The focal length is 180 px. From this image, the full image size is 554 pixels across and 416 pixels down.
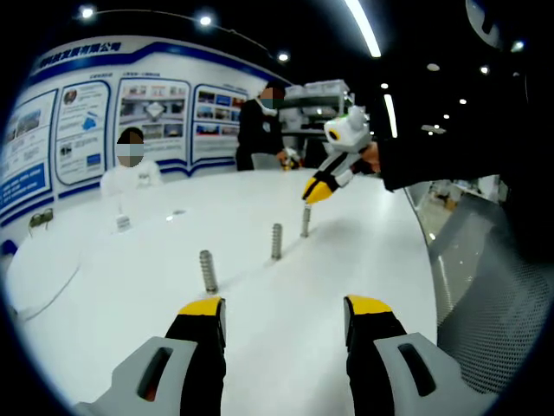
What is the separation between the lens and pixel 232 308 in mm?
183

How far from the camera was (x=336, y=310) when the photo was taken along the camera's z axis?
0.184 meters

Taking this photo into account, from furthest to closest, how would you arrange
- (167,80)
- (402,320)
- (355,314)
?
(167,80)
(402,320)
(355,314)

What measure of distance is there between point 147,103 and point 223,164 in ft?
4.694

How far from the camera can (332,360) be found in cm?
12.1

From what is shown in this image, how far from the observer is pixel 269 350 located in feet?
0.442

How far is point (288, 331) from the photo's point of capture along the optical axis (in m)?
0.158

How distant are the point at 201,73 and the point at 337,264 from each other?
104.52 inches

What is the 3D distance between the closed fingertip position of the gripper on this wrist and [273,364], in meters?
0.075

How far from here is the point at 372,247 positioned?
1.069ft

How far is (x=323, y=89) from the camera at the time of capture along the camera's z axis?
2.192m

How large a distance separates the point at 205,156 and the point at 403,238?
95.91 inches

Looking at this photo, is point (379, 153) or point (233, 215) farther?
point (233, 215)

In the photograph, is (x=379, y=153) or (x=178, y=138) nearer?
(x=379, y=153)

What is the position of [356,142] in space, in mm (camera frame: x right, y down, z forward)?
(133, -124, 290)

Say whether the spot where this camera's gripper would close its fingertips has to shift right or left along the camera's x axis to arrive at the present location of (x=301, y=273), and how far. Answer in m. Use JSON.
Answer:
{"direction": "right", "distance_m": 0.026}

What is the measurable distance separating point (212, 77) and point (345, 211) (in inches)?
100.32

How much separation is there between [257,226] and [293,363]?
12.19 inches

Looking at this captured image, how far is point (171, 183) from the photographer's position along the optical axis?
35.32 inches

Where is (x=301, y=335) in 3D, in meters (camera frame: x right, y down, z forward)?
(0.020, 0.122, 0.152)

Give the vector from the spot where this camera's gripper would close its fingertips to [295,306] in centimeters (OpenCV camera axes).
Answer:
(1.3, 5.0, 7.7)

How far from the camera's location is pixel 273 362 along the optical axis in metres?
0.122

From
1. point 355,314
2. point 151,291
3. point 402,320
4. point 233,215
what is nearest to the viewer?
point 355,314

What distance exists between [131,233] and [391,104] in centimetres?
546.8

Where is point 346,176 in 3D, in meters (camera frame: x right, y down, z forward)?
(0.116, -0.064, 0.306)

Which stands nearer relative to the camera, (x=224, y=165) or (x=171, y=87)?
(x=171, y=87)

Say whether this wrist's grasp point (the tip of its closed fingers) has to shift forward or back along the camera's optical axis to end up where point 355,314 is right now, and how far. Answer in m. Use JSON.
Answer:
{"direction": "back", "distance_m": 0.035}
